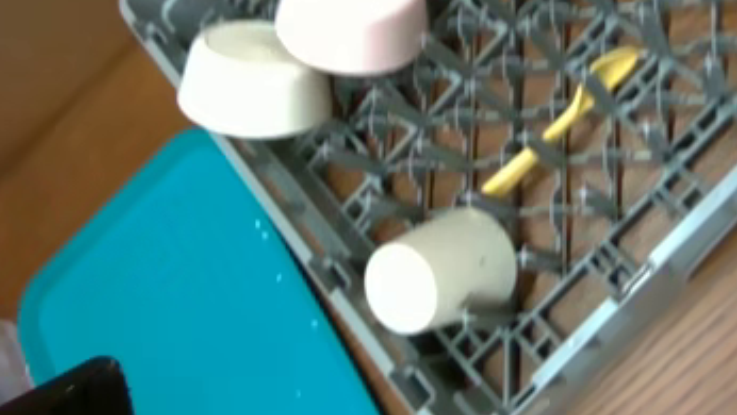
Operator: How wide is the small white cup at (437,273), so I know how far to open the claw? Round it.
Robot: 0.06 meters.
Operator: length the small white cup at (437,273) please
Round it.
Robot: 0.10 meters.
